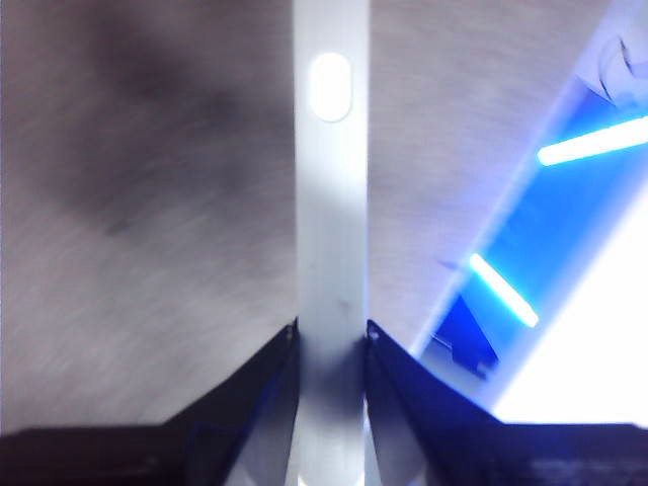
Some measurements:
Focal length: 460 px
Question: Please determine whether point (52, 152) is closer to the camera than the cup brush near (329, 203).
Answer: No.

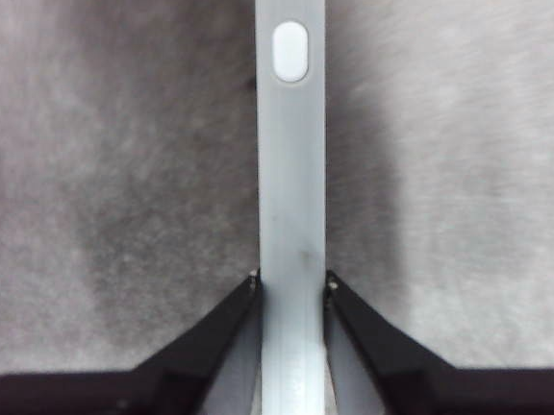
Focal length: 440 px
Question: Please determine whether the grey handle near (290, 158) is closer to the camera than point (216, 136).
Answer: Yes.

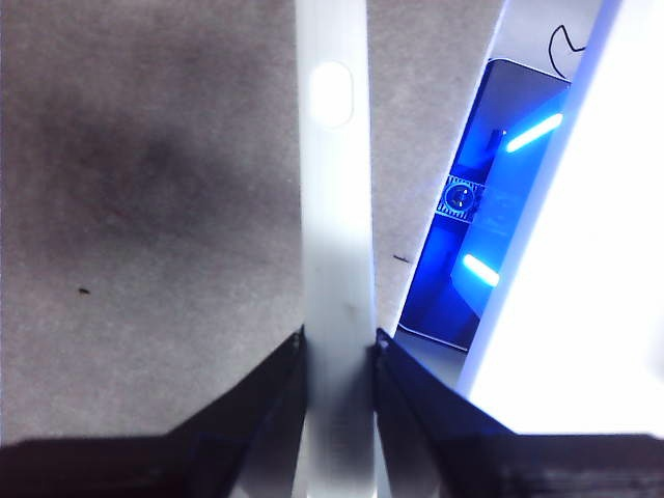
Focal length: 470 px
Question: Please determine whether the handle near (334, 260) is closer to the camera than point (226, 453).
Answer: No.

